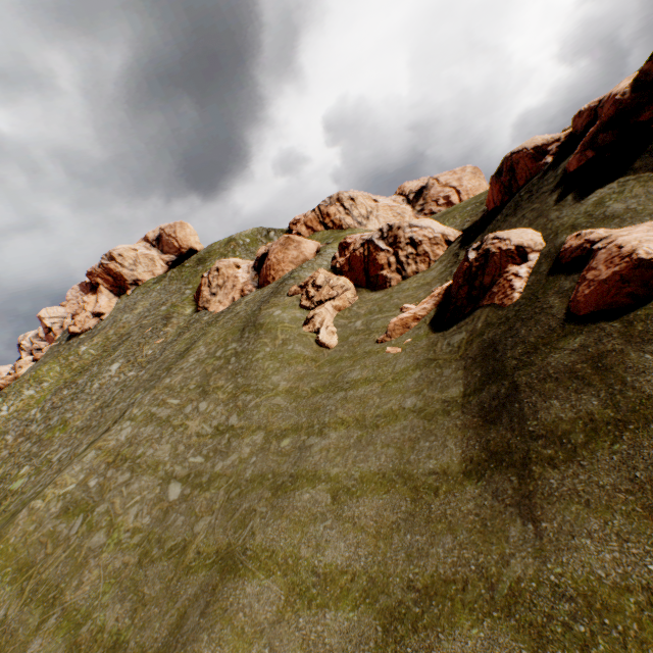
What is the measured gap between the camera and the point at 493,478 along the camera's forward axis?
8.37 metres

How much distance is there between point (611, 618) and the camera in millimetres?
5234

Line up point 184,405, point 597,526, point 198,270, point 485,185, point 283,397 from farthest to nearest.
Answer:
point 198,270
point 485,185
point 184,405
point 283,397
point 597,526

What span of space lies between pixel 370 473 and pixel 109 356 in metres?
49.1

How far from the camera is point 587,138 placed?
16500 mm

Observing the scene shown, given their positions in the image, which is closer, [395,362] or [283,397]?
[395,362]

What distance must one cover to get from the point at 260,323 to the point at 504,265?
66.4ft

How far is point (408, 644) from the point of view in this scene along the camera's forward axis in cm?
661

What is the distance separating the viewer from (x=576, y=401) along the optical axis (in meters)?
8.10

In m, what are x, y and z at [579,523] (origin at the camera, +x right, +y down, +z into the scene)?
(4.93, 3.86, 6.38)

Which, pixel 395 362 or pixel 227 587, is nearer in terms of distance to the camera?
pixel 227 587

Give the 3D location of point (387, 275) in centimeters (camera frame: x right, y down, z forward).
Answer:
(565, -470, 3041)

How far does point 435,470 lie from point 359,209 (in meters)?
57.9

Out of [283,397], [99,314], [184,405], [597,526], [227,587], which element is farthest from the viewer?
[99,314]

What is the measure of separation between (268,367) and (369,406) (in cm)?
1079

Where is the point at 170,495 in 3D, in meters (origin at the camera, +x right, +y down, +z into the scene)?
(-8.10, 8.79, 17.00)

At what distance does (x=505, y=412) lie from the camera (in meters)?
9.52

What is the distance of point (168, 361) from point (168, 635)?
93.8ft

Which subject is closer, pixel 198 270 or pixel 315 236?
pixel 315 236

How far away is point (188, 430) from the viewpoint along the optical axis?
2150cm

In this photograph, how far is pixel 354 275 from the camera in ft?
110

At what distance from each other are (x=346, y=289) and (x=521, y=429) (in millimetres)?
22826

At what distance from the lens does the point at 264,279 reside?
41750 mm
